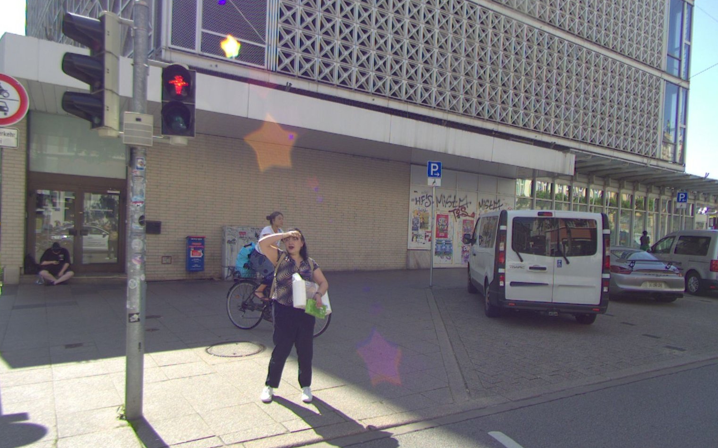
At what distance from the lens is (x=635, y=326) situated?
8.17m

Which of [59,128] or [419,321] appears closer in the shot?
[419,321]

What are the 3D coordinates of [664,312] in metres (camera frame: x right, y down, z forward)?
(6.28, 1.76, 9.72)

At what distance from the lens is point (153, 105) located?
356 centimetres

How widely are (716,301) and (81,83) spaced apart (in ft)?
45.8

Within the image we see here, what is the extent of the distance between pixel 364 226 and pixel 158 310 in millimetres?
8778

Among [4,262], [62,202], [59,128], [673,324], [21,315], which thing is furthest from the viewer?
[62,202]

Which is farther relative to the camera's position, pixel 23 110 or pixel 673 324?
pixel 673 324

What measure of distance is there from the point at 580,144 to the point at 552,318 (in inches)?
571

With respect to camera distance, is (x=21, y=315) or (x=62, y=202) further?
(x=62, y=202)

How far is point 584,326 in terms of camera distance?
7847 millimetres

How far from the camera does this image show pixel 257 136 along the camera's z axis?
13445 millimetres

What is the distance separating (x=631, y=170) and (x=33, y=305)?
23361mm

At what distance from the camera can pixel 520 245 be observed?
784cm

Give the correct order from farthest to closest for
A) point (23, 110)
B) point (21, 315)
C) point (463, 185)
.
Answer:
point (463, 185) → point (21, 315) → point (23, 110)

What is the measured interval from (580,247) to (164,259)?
989 cm

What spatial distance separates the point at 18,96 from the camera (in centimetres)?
538

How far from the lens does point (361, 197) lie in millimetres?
15549

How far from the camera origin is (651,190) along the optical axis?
25.8 m

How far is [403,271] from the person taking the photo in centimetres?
1643

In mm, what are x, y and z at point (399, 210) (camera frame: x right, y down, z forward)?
(1419, -441, 16399)

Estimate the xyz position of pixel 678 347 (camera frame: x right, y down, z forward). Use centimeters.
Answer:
(463, 173, 685)

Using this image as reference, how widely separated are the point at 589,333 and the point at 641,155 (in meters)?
19.5
